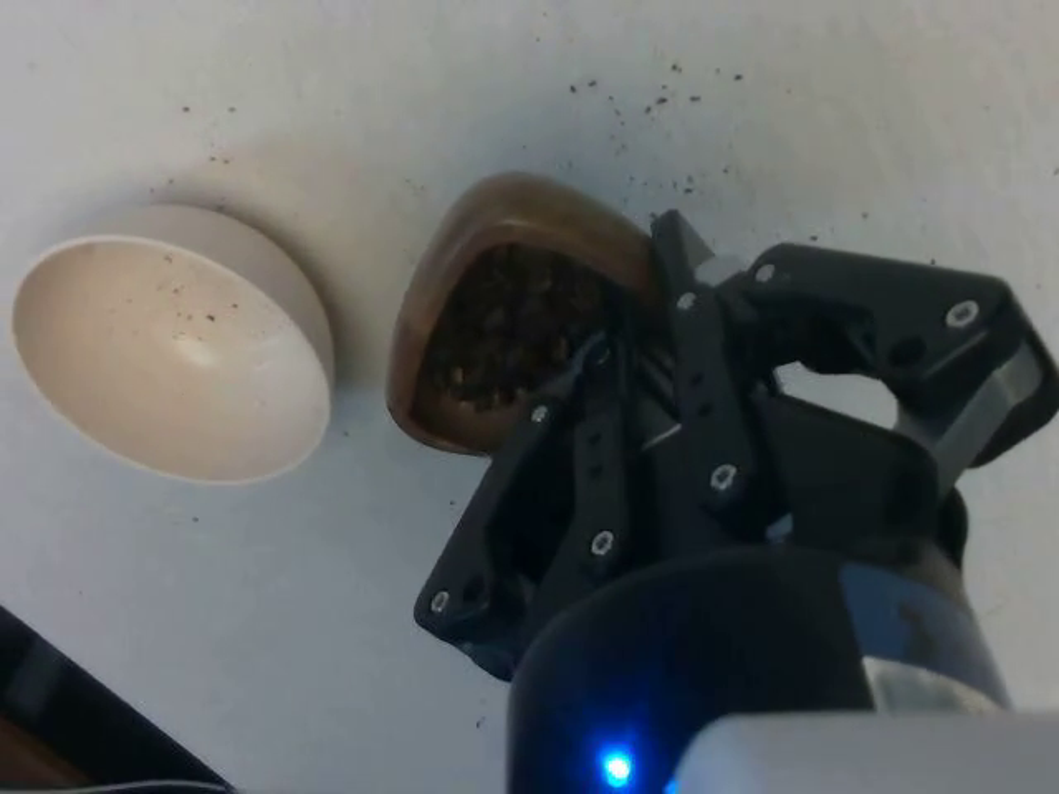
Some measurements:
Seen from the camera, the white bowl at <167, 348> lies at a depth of 42.9 centimeters.
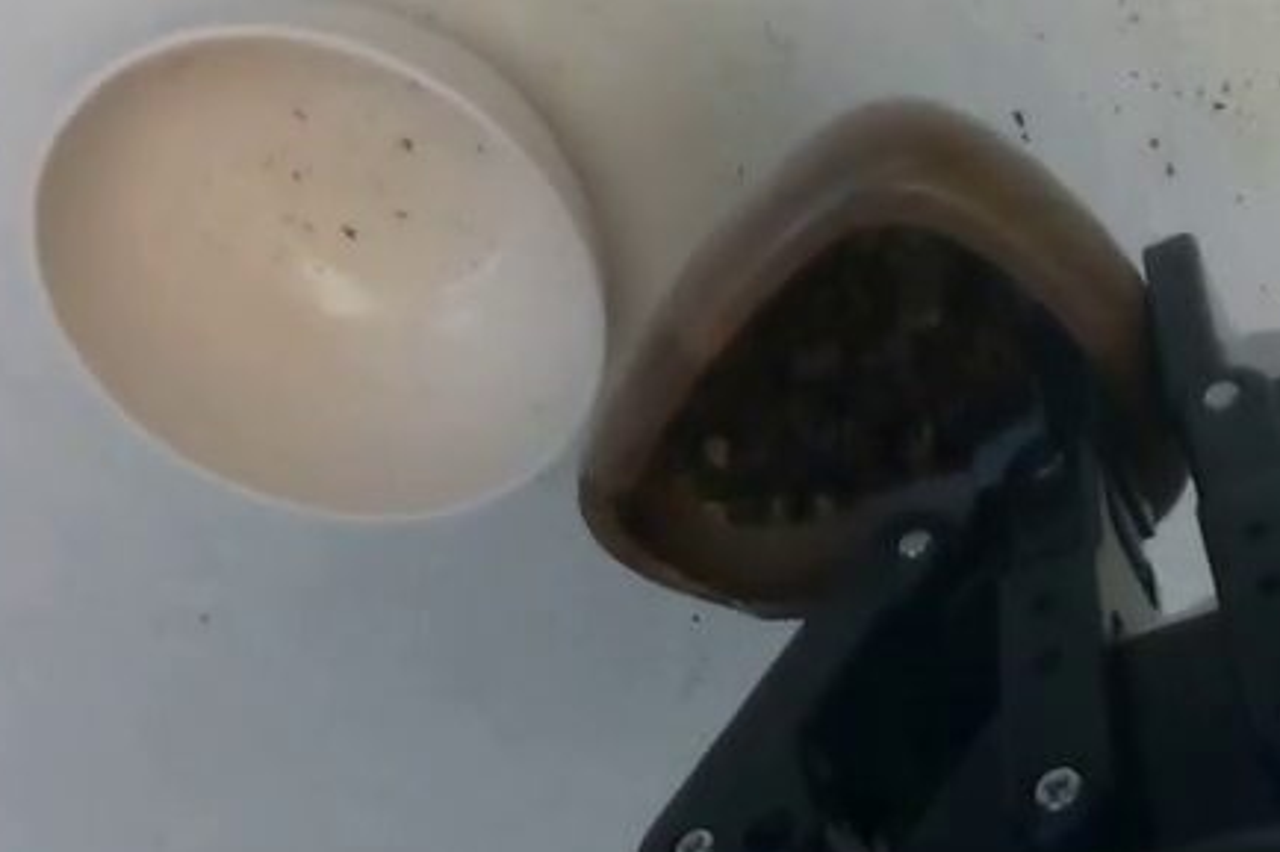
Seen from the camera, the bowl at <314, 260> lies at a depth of 43.4 centimeters.
